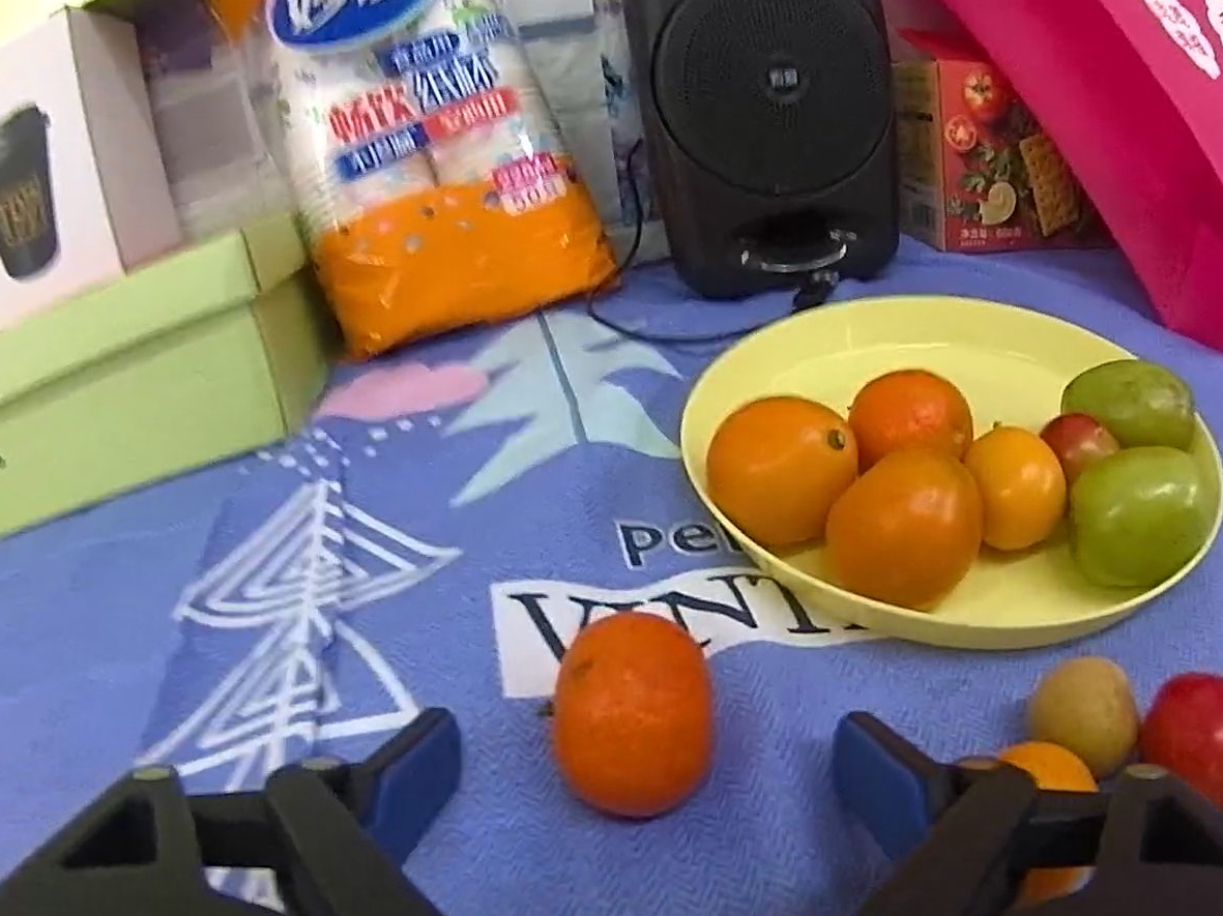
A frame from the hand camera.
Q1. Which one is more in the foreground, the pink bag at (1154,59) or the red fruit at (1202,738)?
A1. the red fruit

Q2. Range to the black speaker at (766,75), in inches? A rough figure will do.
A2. about 12 in

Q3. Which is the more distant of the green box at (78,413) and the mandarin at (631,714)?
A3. the green box

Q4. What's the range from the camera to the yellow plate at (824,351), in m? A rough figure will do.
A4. about 0.31 m

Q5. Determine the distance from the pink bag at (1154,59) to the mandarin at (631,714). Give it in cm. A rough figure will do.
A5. about 37 cm

